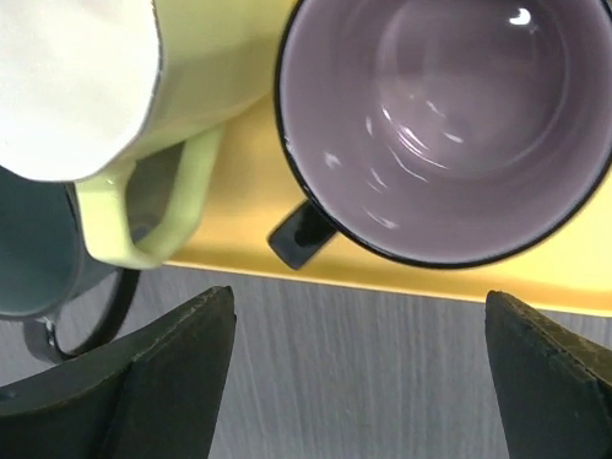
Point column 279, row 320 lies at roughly 0.285 meters from the camera.
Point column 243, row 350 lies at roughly 0.301 meters from the camera.
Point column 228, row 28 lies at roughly 0.159 meters from the camera.
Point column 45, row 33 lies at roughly 0.162 meters from the camera.
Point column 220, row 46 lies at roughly 0.155 meters from the camera.
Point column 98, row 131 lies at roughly 0.148 meters from the camera.
